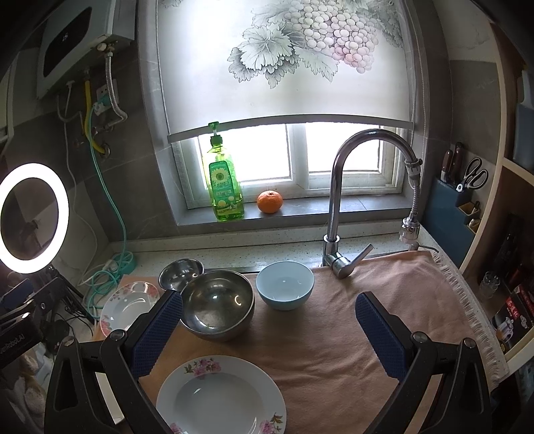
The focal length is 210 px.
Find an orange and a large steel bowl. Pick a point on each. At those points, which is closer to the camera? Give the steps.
Orange: at (269, 201), depth ≈ 58.5 cm
Large steel bowl: at (219, 299), depth ≈ 38.0 cm
Compare the depths: 38.0 < 58.5
Answer: large steel bowl
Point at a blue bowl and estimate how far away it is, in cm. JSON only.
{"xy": [284, 283], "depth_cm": 41.0}
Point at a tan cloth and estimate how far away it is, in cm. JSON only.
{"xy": [316, 351], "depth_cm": 30.5}
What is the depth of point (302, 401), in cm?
23.3
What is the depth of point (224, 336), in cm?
29.5
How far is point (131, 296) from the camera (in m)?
0.42
